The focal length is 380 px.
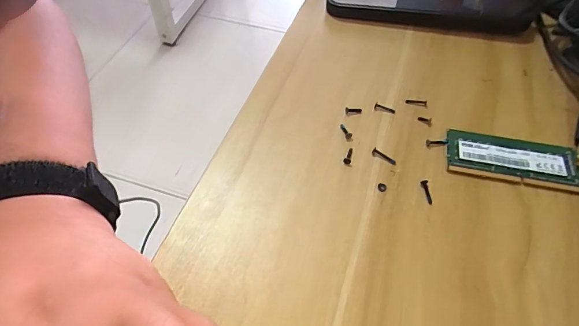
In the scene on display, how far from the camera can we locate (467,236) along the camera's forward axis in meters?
0.186

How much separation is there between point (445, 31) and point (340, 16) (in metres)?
0.078

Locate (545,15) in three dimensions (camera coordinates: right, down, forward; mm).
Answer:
(190, -109, 284)

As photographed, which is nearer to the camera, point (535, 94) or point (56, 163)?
point (56, 163)

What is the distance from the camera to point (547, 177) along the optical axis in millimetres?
202

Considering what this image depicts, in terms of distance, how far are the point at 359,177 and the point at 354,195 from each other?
0.012m

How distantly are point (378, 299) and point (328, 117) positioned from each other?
10.8cm

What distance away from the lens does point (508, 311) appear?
0.540ft

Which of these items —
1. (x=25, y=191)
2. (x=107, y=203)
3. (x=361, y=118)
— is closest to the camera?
(x=25, y=191)

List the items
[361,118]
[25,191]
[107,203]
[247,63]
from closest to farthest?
[25,191]
[107,203]
[361,118]
[247,63]

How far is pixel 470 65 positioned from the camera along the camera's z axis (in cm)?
25.6

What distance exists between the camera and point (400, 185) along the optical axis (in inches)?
8.01

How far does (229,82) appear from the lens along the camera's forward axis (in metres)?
1.529

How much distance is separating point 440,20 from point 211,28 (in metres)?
1.351

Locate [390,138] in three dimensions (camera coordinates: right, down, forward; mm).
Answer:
(59, -14, 223)

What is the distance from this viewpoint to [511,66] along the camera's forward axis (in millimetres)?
256

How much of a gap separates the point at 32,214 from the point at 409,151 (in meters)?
0.187

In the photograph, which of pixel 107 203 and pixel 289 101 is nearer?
pixel 107 203

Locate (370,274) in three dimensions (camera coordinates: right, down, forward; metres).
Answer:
(0.037, 0.051, 0.176)

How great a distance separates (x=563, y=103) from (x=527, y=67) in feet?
0.114

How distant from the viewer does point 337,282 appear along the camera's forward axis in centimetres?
17.4

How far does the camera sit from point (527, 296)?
167 mm
